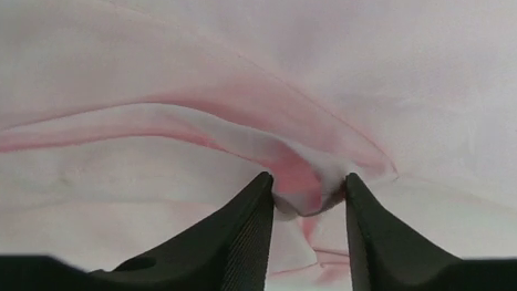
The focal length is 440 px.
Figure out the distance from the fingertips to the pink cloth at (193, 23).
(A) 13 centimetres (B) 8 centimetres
(B)
